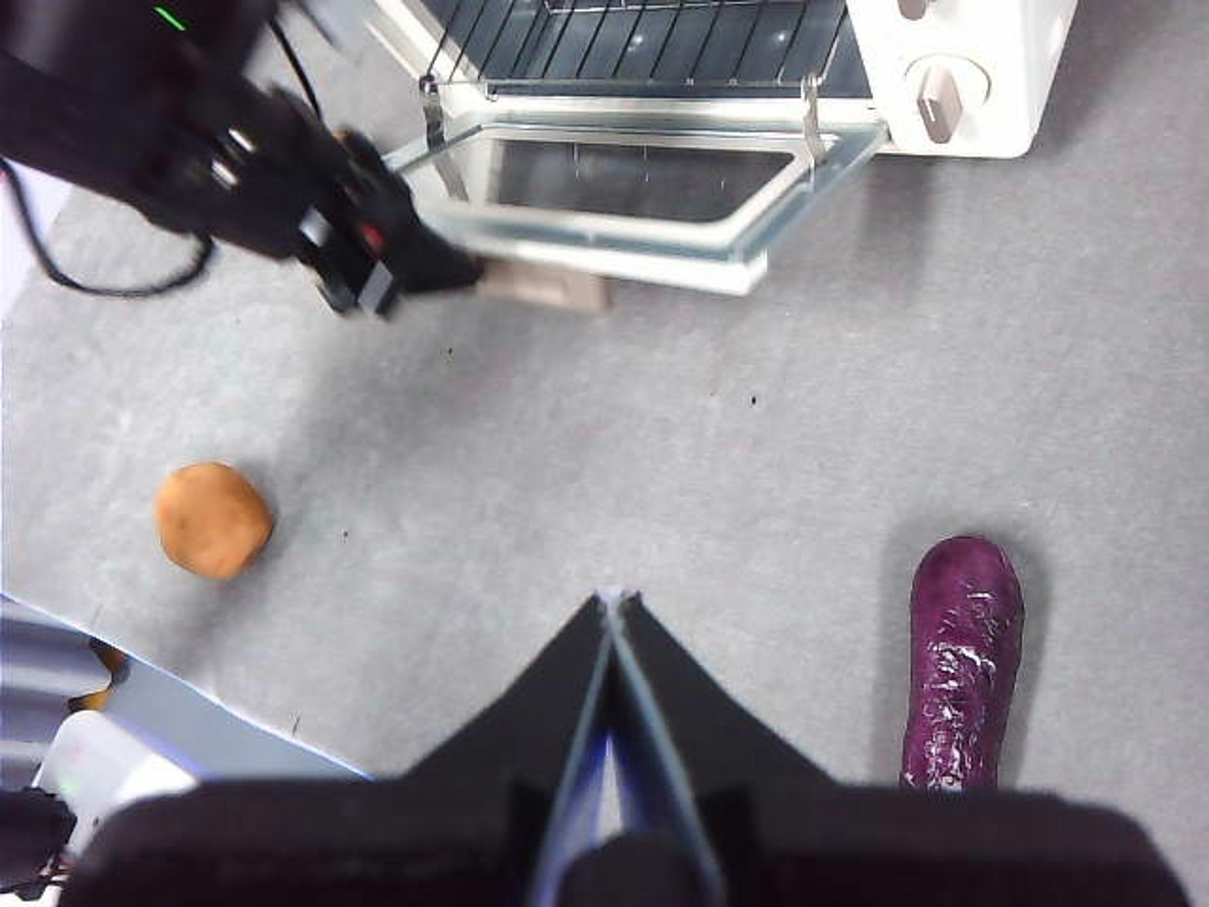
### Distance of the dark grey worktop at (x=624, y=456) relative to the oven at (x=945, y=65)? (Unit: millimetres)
246mm

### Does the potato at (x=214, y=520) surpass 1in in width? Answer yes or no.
yes

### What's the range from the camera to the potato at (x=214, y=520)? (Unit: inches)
21in

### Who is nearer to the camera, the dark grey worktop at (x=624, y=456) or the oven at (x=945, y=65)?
the oven

